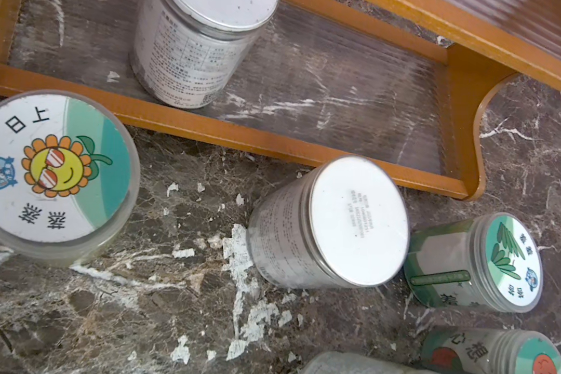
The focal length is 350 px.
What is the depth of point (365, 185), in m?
0.243
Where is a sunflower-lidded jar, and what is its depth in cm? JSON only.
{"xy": [49, 155], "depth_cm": 17.9}
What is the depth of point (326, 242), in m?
0.218
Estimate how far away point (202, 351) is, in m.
0.271
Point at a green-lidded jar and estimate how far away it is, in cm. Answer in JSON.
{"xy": [471, 263], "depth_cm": 30.7}
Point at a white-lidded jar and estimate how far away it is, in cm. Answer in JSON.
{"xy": [208, 3], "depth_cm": 20.1}
